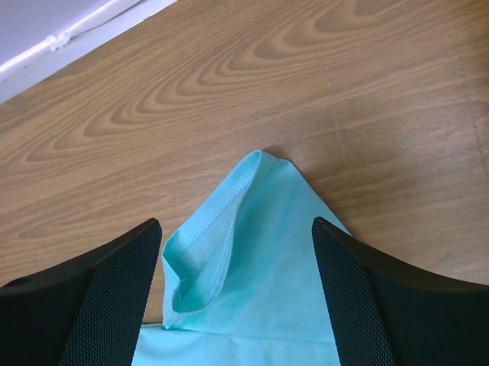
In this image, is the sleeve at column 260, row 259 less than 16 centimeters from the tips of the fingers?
yes
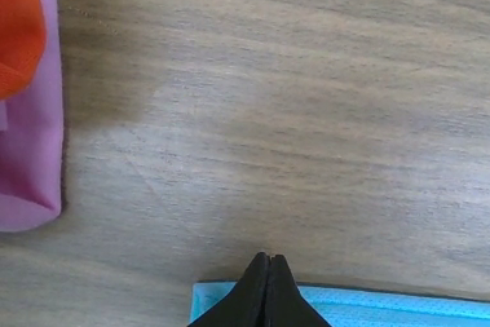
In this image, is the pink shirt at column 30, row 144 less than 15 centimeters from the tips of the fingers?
yes
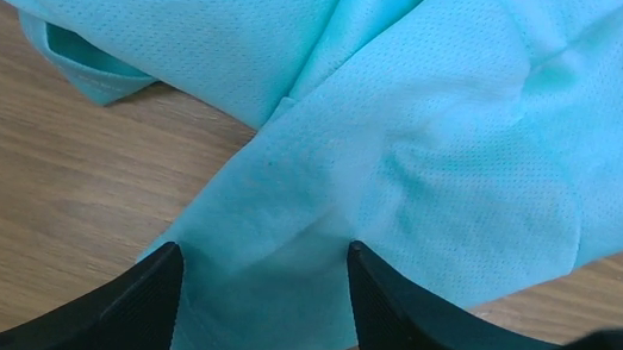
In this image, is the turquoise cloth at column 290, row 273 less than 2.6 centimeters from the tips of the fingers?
yes
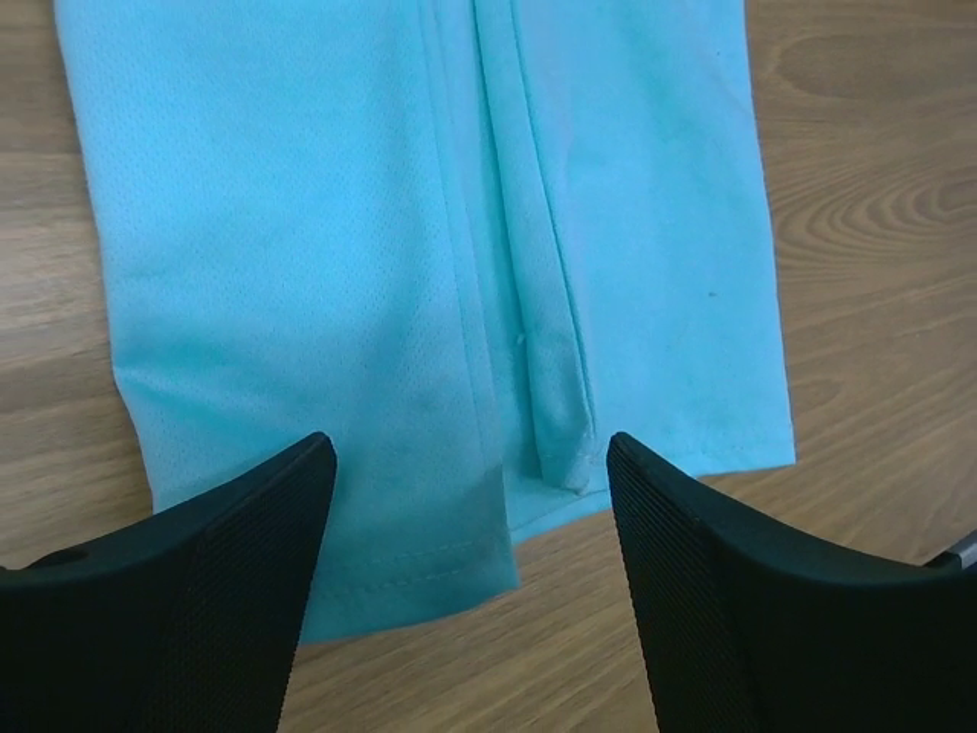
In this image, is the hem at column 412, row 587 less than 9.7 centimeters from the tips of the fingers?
yes
